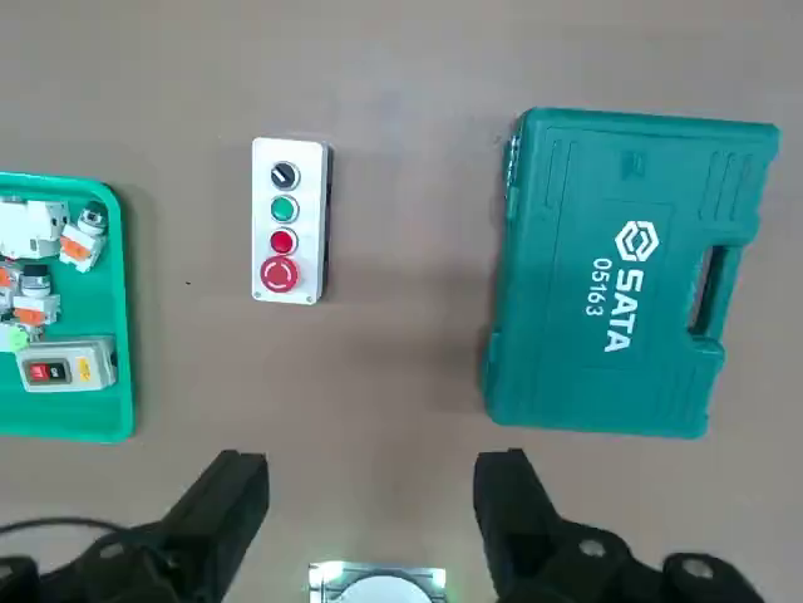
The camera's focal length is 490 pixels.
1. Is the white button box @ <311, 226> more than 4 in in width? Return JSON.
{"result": false}
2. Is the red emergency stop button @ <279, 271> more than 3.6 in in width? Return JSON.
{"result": false}
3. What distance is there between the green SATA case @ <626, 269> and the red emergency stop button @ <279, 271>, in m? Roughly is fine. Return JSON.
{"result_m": 0.36}
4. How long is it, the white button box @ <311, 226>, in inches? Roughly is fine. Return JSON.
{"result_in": 7}
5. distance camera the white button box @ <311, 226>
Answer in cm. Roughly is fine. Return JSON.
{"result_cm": 51}
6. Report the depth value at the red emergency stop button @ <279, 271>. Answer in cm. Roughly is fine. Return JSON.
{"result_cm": 51}
